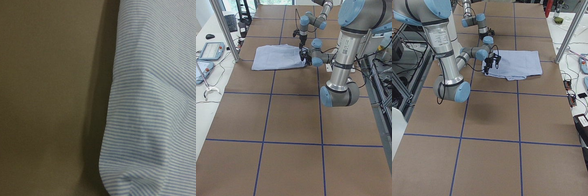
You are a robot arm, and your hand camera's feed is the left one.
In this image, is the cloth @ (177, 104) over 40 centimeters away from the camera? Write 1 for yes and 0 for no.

0

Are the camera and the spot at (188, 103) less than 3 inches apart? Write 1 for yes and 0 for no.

0

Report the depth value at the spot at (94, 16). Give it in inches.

7.4 inches.

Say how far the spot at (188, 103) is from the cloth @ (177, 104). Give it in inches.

0.9 inches.

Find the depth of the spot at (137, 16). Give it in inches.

6.8 inches.

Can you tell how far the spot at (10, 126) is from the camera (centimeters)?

15.8 centimeters.

